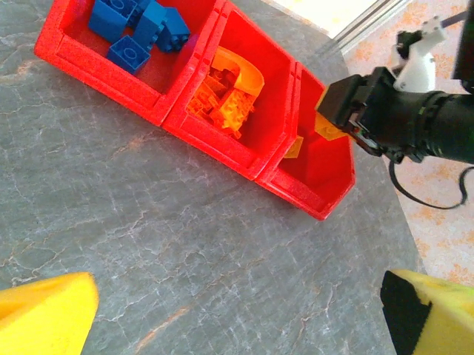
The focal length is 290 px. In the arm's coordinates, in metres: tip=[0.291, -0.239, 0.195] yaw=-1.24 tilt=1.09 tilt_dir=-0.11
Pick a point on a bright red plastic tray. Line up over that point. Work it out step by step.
Bright red plastic tray: at (215, 144)
Where the gripper would land: (92, 310)
Offset right in the picture: about 0.080 m
Offset up in the picture: about 0.162 m
Picture right, in the arm's axes = (cos(yaw), sin(yaw)) = (cos(-1.24), sin(-1.24)) = (0.325, -0.946)
Picture up, in the arm's axes = (-sin(yaw), cos(yaw)) = (0.946, 0.325)
Move = offset right * picture right + offset up * picture up = 0.080 * (0.325, -0.946) + 0.162 * (0.946, 0.325) = (0.179, -0.023) m
Goal = tip + move = (0.291, -0.239) + (0.179, -0.023) = (0.470, -0.262) m
Distance to move = sqrt(0.179^2 + (-0.023)^2) = 0.180 m
Lined up to begin with (within 0.02 m)? 0.180 >= 0.02, so no
